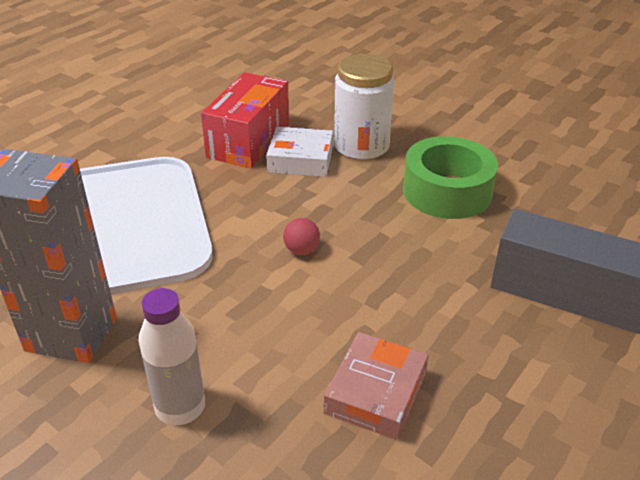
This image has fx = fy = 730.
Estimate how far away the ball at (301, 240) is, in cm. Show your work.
Actual size ≈ 4.1 cm
Edge pixels: (301, 218), (301, 254)
Size in pixels = 254 - 218 = 36 px
Distance from the camera = focal length × actual size / size in pixels = 730 × 4.1 / 36 = 83.1 cm
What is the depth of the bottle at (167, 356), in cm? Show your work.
Actual size ≈ 4.6 cm
Edge pixels: (143, 361), (197, 352)
Size in pixels = √((197 - 143)² + (361 - 352)²) = 55 px
Distance from the camera = focal length × actual size / size in pixels = 730 × 4.6 / 55 = 61.1 cm
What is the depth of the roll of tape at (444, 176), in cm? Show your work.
Actual size ≈ 10.9 cm
Edge pixels: (405, 172), (494, 182)
Size in pixels = √((494 - 405)² + (182 - 172)²) = 90 px
Distance from the camera = focal length × actual size / size in pixels = 730 × 10.9 / 90 = 88.4 cm
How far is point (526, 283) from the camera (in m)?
0.779
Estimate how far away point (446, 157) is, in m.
0.955
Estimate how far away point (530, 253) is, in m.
0.754
